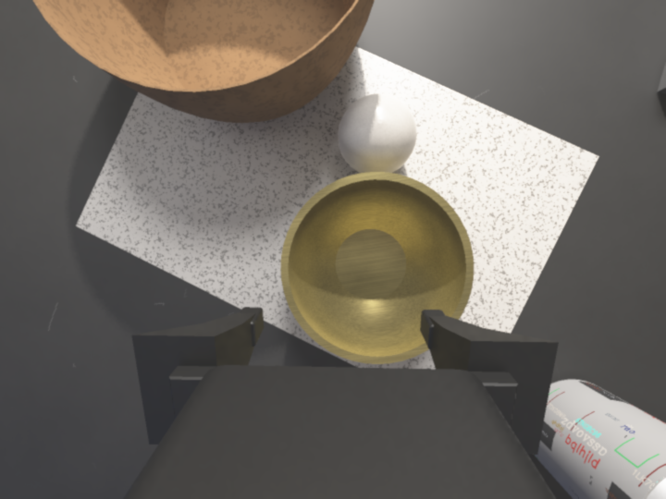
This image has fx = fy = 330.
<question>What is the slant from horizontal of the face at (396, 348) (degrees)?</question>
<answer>85</answer>
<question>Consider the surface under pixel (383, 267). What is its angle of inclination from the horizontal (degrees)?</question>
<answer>0</answer>
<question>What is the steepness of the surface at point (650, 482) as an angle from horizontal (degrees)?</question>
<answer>89</answer>
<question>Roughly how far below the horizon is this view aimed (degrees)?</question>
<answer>87</answer>
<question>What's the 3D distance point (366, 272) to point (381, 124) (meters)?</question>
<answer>0.112</answer>
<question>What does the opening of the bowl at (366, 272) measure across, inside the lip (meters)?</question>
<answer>0.113</answer>
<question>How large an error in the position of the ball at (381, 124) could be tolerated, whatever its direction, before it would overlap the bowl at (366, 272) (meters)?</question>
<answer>0.008</answer>
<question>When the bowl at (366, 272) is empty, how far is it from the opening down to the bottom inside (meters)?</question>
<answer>0.055</answer>
